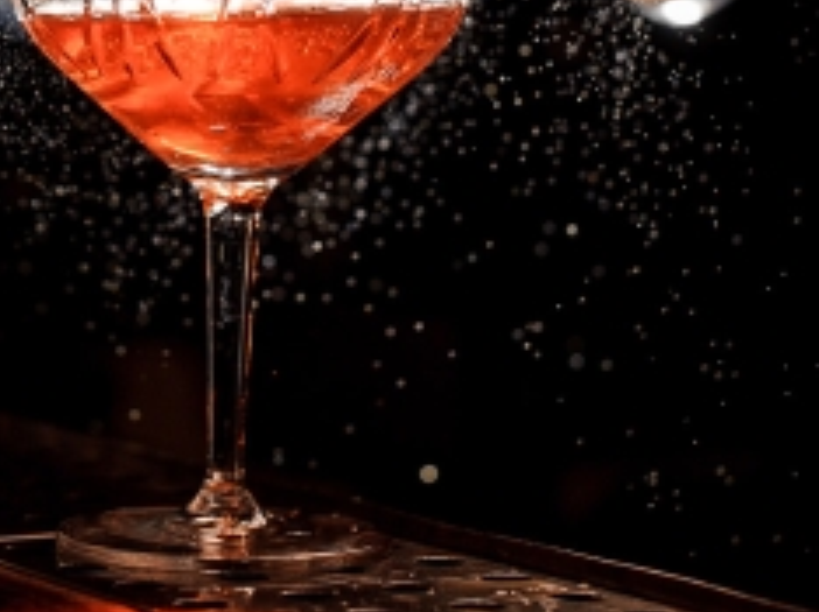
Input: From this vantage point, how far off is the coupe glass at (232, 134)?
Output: ~0.79 m.
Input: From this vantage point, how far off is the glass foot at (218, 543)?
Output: ~0.76 m.
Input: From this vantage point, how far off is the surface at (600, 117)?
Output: ~0.93 m.
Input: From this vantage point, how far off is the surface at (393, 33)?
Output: ~0.78 m.
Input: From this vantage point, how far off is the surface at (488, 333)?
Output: ~0.98 m.
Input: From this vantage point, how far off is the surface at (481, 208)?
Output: ~0.97 m.
